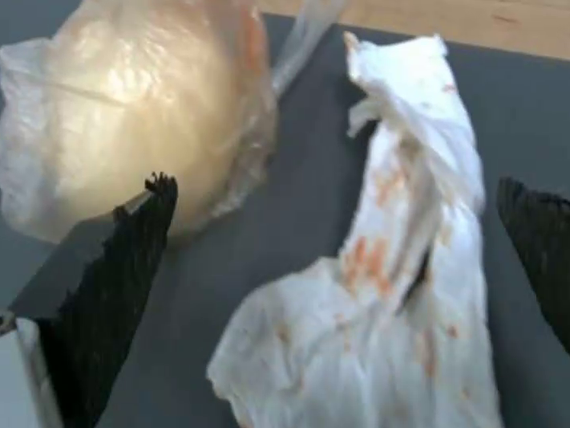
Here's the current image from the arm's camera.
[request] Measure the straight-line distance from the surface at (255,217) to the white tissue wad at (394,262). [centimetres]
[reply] roughly 5.5 cm
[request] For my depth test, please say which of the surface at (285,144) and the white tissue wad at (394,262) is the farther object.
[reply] the surface at (285,144)
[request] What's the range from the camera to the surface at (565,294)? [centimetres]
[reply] roughly 8.9 cm
